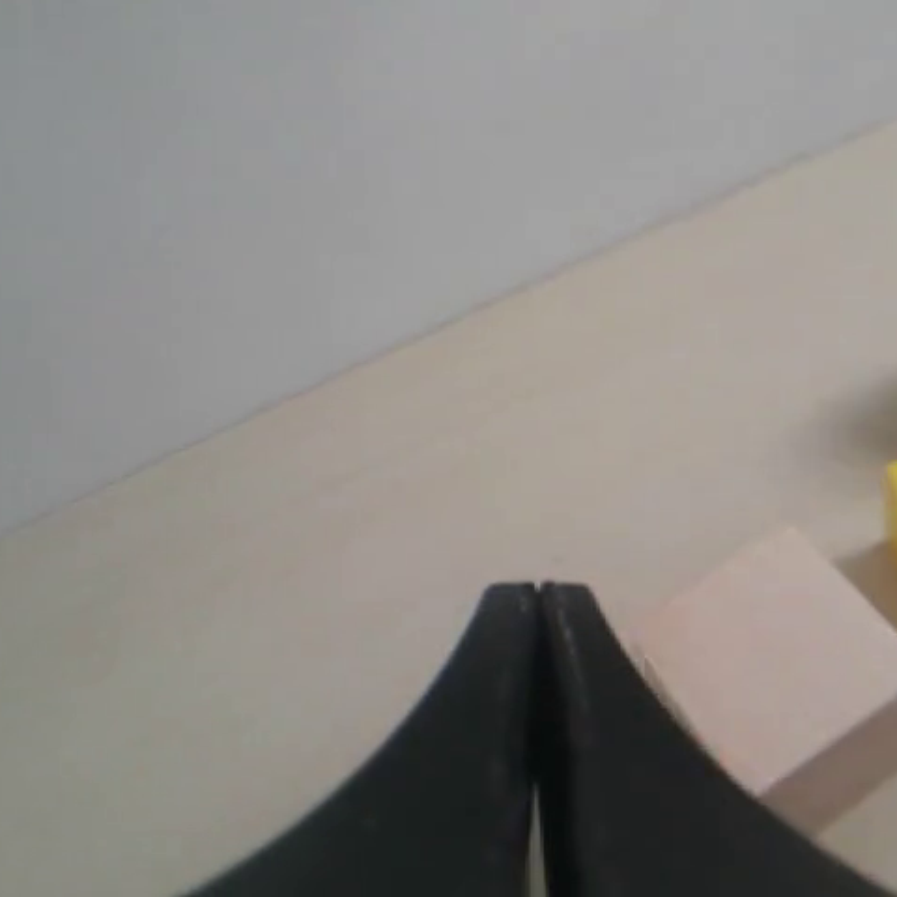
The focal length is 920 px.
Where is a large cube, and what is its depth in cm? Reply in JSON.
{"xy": [774, 662], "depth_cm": 34.0}
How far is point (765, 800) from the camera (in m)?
0.317
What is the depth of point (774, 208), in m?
0.639
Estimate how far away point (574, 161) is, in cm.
60.7
